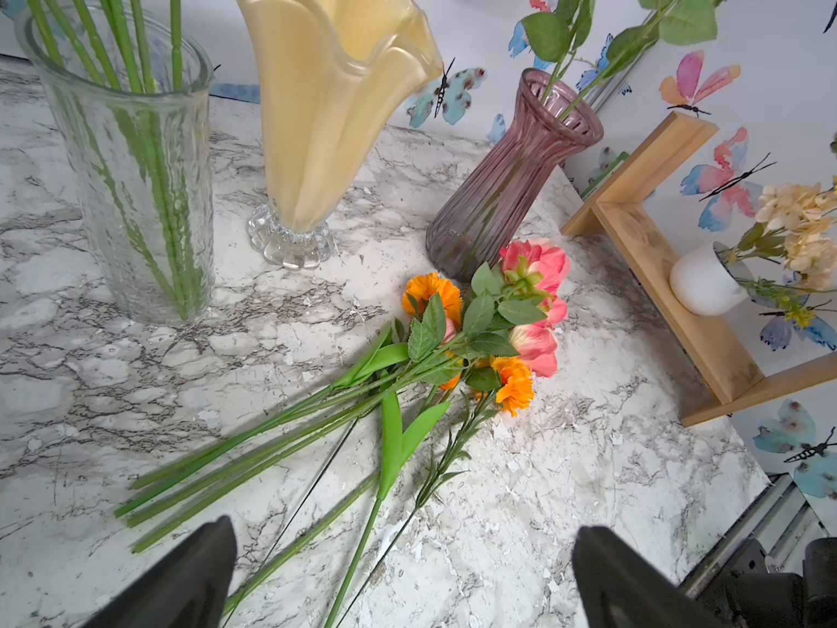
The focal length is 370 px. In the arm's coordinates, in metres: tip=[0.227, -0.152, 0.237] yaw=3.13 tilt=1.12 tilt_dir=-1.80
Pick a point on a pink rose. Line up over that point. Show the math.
Pink rose: pixel (534, 342)
Spot straight below the gripper: (277, 581)
Offset right in the image ~ 0.215 m
Offset up in the image ~ 0.200 m
Image right, in the arm's axes = (cos(yaw), sin(yaw)) = (cos(3.13), sin(3.13)) = (-1.000, 0.012)
Image up, in the arm's axes = (-sin(yaw), cos(yaw)) = (-0.012, -1.000)
Move = offset right * image right + offset up * image up = 0.215 * (-1.000, 0.012) + 0.200 * (-0.012, -1.000) = (-0.217, -0.197) m
Goal = tip + move = (0.227, -0.152) + (-0.217, -0.197) = (0.010, -0.349) m
Distance to move = sqrt((-0.217)**2 + (-0.197)**2) = 0.293 m
Already lined up (within 0.02 m)? 0.293 >= 0.02, so no
